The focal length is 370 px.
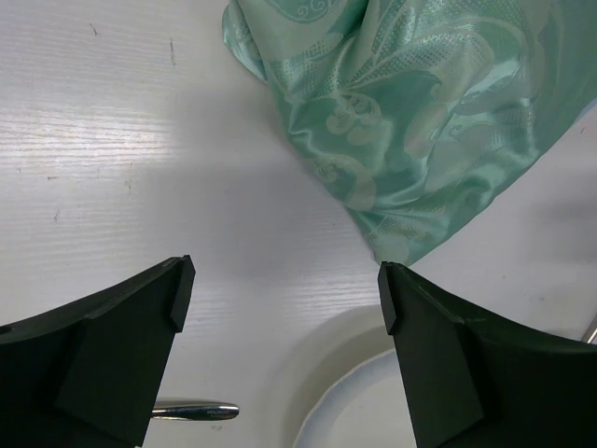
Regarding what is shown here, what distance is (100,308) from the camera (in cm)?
9.2

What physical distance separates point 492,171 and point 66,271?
33.1 centimetres

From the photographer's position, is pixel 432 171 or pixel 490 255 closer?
pixel 432 171

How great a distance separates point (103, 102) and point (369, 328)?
27.1 centimetres

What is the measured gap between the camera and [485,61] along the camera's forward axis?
20.3 centimetres

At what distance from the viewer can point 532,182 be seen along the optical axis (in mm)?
339

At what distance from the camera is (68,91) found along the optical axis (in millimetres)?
221

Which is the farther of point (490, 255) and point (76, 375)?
point (490, 255)

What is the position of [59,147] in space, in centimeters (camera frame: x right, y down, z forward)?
(-15.0, -5.0, 22.7)

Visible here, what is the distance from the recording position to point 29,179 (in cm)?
22.7

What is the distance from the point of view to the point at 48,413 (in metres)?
0.071

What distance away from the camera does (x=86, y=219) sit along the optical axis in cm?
24.0

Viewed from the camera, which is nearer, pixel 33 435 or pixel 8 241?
pixel 33 435

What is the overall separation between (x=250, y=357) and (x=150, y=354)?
19.7cm

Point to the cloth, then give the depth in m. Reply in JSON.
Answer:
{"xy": [420, 121], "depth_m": 0.218}

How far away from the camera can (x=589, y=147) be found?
35.0 cm

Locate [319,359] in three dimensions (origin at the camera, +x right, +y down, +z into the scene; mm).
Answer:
(18, 116, 322)

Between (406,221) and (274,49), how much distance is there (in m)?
0.171
